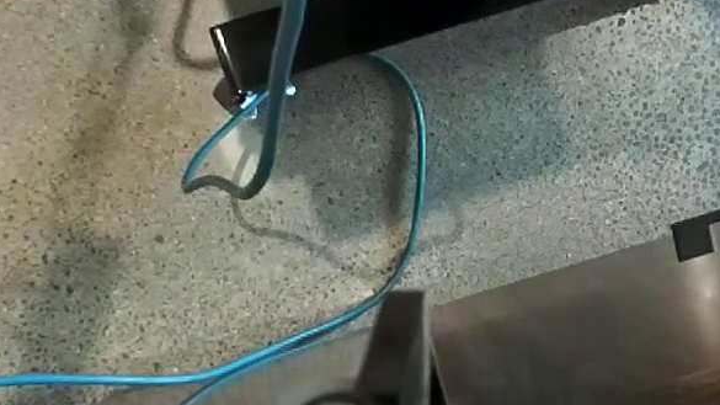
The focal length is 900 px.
- Taking 1800 millimetres as the threshold, is the speckled grey floor at (x=585, y=113) beyond it from the camera? (Y/N)
= N
- Depth reading at the point at (x=432, y=159) in mm?
= 1032
- From this vantage point, how far off is the point at (x=165, y=394) in mm?
= 960
